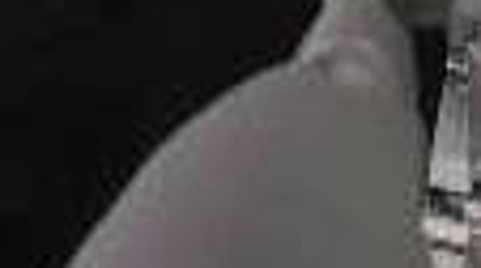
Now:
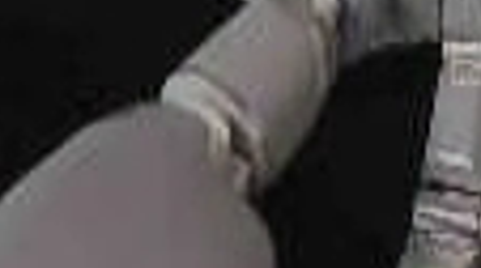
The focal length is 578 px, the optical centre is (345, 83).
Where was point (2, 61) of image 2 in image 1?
[80, 128]
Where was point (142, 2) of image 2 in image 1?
[200, 22]
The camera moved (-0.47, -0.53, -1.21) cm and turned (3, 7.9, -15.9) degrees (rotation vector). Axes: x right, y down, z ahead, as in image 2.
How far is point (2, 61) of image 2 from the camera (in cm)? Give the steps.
Match in image 1: (80, 128)
Lens distortion: too large to triangulate
Estimated depth ≈ 77.6 cm
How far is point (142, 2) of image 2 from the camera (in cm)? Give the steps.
Match in image 1: (200, 22)
Lens distortion: too large to triangulate
Estimated depth ≈ 86.1 cm
